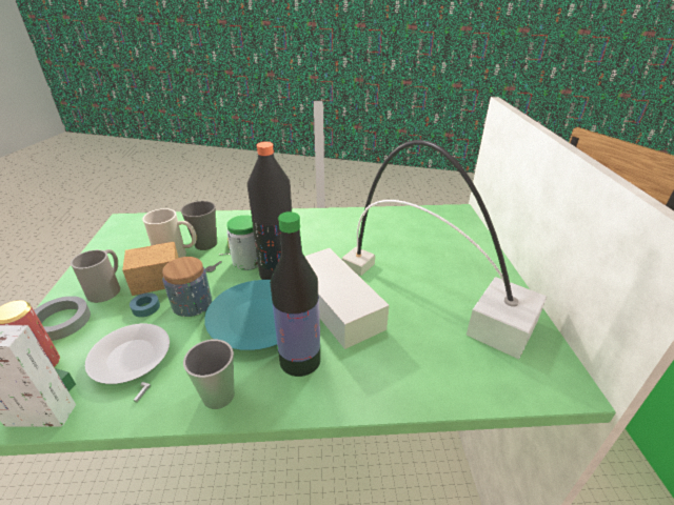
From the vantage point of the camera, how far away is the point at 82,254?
0.86 meters

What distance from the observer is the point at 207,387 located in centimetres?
61.3

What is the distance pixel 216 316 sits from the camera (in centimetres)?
81.5

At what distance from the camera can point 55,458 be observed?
1.34 m

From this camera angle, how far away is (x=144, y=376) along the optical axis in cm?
71.1

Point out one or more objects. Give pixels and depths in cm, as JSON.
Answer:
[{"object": "cup", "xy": [210, 362], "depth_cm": 67.0}, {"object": "bottle", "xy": [295, 303], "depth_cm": 61.2}, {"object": "box", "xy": [347, 301], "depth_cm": 77.3}]

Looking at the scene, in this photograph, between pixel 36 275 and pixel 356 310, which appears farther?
pixel 36 275

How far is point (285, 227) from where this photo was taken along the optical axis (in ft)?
1.85

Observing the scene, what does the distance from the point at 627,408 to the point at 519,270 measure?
378 mm

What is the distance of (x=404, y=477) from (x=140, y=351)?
0.96m

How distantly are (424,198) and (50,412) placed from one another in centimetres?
260.3

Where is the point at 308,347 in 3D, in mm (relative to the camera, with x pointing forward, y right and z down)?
(675, -48, 159)

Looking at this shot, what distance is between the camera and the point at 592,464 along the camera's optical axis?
72.6 centimetres

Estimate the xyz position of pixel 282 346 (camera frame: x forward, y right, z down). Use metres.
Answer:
(0.678, -0.091, 0.158)

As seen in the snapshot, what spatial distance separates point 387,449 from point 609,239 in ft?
3.38

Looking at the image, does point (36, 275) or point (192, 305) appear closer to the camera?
point (192, 305)

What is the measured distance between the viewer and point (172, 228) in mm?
945
